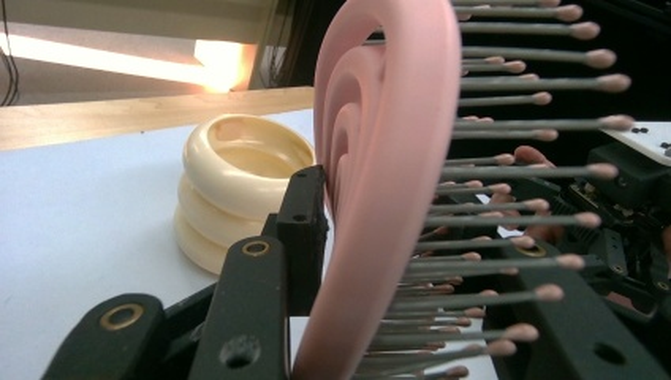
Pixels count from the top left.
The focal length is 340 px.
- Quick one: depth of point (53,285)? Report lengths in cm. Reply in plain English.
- About 22.1 centimetres.
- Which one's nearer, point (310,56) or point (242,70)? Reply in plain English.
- The nearer one is point (310,56).
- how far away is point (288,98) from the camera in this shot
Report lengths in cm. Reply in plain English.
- It's roughly 60.6 centimetres from the lens.
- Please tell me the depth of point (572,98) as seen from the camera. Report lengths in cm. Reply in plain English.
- It's about 98.6 centimetres away.
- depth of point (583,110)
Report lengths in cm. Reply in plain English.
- 98.4 centimetres.
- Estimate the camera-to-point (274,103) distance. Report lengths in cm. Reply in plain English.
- Its depth is about 57.1 centimetres.
